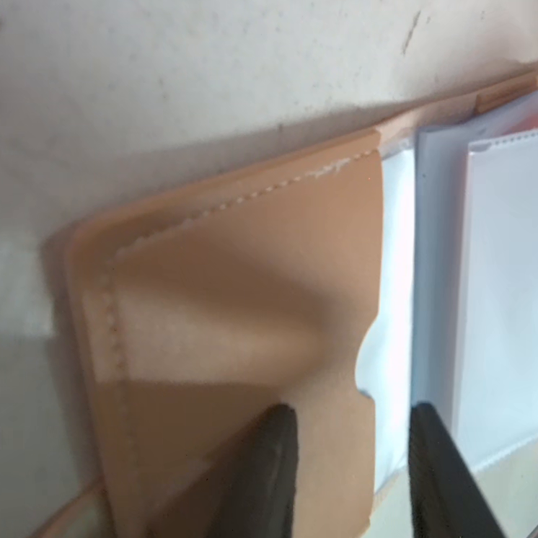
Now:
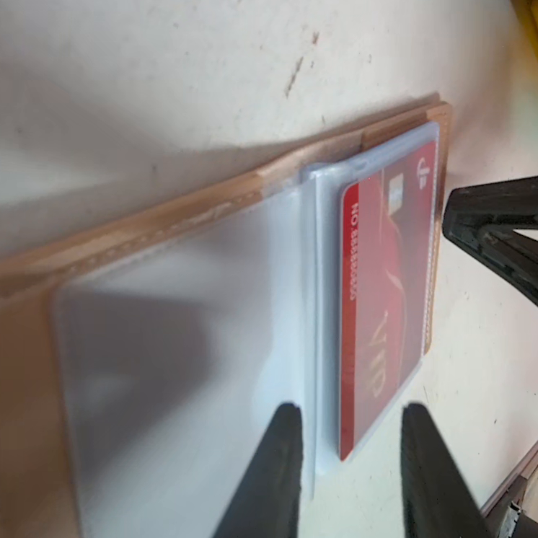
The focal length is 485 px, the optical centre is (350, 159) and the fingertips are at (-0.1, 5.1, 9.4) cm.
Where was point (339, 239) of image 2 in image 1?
[455, 207]
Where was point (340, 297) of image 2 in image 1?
[452, 267]
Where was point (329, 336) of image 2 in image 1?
[439, 313]
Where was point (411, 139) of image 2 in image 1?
[525, 106]
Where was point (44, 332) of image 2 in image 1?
[178, 276]
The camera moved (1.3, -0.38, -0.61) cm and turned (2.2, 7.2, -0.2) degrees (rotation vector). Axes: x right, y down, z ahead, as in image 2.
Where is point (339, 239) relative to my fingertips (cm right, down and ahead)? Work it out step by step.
Match in image 1: (455, 207)
Lens distortion: small
Without the rotation = (455, 207) rotated by (-2.2, -7.2, 0.2) degrees = (393, 225)
Disparity in x = 393 − 339 = 54 px
Pixels from centre = 393 − 350 = 43 px
Depth = (focal length × move right − pixels from centre × move ahead) / disparity = (485 × 1.3 − 43 × (-0.61)) / 54 = (630.5 − (-26.23)) / 54 = 656.73 / 54 = 12.2 cm
Right of the camera = (x − centre x) × depth / focal length = (339 − 350) × 12.2 / 485 = -0.3 cm
Down from the camera = (y − centre y) × depth / focal length = (239 − 159) × 12.2 / 485 = 2.0 cm
Offset = (right, down, depth) − fingertips = (-0.3, 2.0, 12.2) − (-0.1, 5.1, 9.4) = (-0.2, -3.1, 2.8) cm
If I closed now, would that point be between the fingertips? no
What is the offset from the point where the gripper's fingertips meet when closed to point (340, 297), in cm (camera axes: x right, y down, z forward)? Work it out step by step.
Match in image 1: (452, 267)
Lens distortion: small
Without the rotation = (452, 267) rotated by (-2.2, -7.2, 0.2) degrees = (390, 285)
Disparity in x = 390 − 340 = 50 px
Pixels from centre = 390 − 350 = 40 px
Depth = (focal length × move right − pixels from centre × move ahead) / disparity = (485 × 1.3 − 40 × (-0.61)) / 50 = (630.5 − (-24.4)) / 50 = 654.9 / 50 = 13.1 cm
Right of the camera ≈ -0.3 cm
Down from the camera ≈ 3.5 cm
Offset = (right, down, depth) − fingertips = (-0.3, 3.5, 13.1) − (-0.1, 5.1, 9.4) = (-0.2, -1.6, 3.7) cm
If I closed now, would that point be between the fingertips? no
